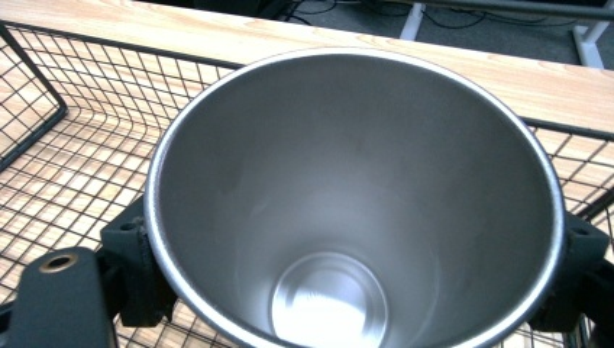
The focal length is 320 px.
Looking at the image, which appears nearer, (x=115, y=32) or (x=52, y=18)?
(x=115, y=32)

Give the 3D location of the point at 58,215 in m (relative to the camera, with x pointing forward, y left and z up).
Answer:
(0.198, 0.157, -0.026)

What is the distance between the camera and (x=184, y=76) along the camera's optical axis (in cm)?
28.4

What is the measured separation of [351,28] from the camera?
1.513 m

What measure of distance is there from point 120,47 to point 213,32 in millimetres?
162

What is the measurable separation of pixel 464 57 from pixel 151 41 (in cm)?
30.7

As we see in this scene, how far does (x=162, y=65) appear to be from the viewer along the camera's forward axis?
0.296 m

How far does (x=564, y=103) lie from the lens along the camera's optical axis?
0.245 m

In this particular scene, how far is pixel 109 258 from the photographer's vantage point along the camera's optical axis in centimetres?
6.8

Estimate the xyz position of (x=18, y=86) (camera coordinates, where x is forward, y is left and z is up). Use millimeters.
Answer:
(282, 260, 79)

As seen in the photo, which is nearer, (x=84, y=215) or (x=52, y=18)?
(x=84, y=215)

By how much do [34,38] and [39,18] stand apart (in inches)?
1.90

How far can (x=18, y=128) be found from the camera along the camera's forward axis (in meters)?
0.250

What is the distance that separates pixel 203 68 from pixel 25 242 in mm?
187

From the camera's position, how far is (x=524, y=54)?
52.03 inches

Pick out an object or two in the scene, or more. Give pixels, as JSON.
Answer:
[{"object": "steel cup", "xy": [355, 210]}]

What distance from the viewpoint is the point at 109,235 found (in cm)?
6.6
